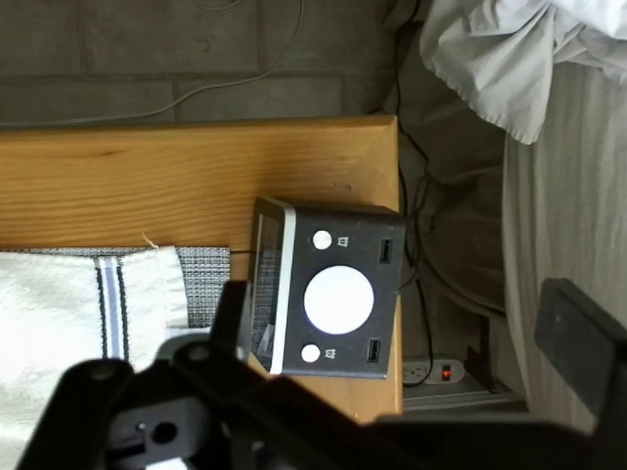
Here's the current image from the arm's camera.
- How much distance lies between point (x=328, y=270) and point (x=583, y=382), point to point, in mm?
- About 171 mm
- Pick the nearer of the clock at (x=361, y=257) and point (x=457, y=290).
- The clock at (x=361, y=257)
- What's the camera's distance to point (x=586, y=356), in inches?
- About 5.4 in
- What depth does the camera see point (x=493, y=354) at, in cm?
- About 88.4 cm
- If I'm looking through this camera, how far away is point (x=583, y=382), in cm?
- About 13.8 cm
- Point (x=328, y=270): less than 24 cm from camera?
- No
